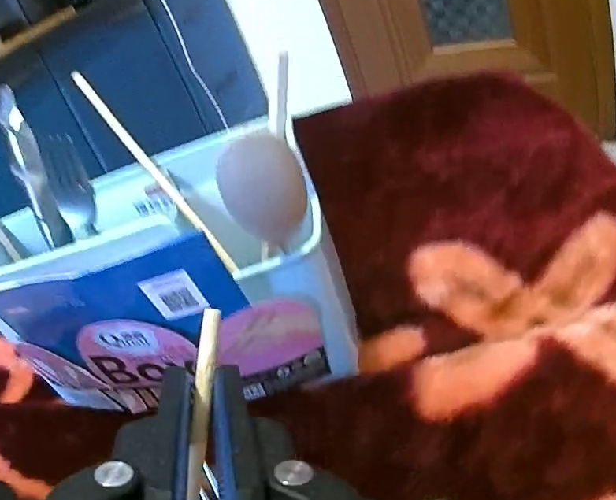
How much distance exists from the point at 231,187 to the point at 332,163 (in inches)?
10.21

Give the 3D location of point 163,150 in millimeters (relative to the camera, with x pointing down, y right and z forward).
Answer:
(-243, -344, 1115)

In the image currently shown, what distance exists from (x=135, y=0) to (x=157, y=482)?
1195 mm

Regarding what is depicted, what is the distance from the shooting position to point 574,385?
18.7 centimetres

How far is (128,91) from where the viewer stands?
3.271 ft

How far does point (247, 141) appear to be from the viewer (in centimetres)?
13.9

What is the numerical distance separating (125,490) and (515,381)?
0.181 meters

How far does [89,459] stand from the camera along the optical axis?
222 millimetres

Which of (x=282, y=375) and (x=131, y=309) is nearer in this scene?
(x=131, y=309)

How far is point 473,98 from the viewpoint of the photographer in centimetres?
41.2

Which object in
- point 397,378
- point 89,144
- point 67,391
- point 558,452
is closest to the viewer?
point 558,452

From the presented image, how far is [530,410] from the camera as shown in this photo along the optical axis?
0.186 meters

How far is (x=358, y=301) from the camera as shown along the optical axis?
282 mm

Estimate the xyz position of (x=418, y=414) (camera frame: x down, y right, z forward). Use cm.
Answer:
(7.1, 5.1, 20.2)

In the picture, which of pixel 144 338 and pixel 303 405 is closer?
pixel 144 338

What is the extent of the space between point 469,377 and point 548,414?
4.2 cm

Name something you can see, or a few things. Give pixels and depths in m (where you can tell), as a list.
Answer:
- pale chopstick (196, 468)
- pale spoon (263, 192): 0.150 m

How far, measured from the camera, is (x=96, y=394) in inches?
9.41
